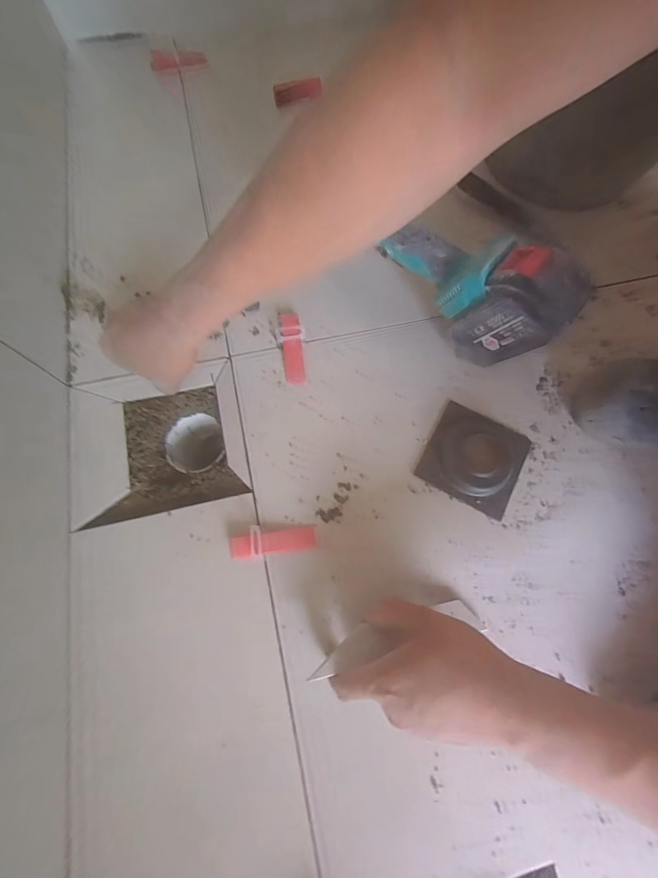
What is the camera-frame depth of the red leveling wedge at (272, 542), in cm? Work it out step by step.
Edges: (229, 546), (316, 533)
True size across the line of sight ≈ 8.5 cm
Apparent size = √((316 - 229)² + (546 - 533)²) = 88 px
Focal length ≈ 360 px
Depth = focal length × true size / apparent size = 360 × 8.5 / 88 = 34.8 cm
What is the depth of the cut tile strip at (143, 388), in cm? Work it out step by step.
Edges: (76, 389), (229, 361)
True size across the line of sight ≈ 17.7 cm
Apparent size = √((229 - 76)² + (389 - 361)²) = 156 px
Depth = focal length × true size / apparent size = 360 × 17.7 / 156 = 40.8 cm
